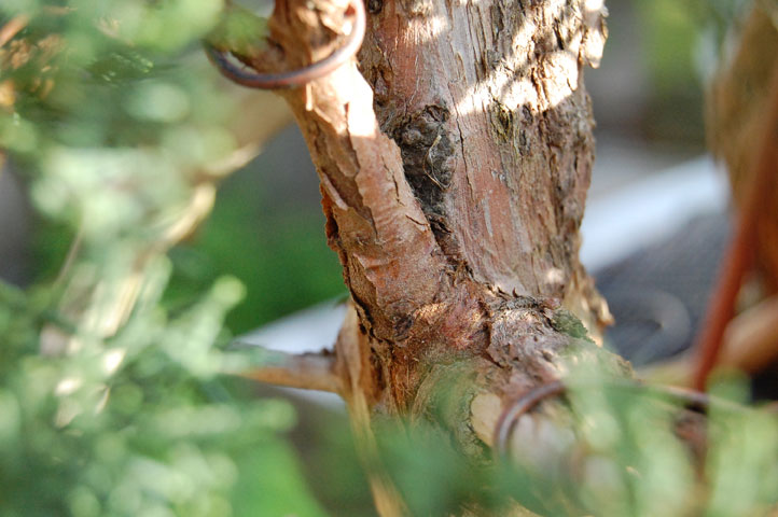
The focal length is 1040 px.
### Could you figure out which of the branch at (299,372) and the copper wire at (560,390) is farther away?
the branch

### Measure the copper wire at (560,390) to the branch at (299,372), straight line. Say it as you would aloud.
eight centimetres

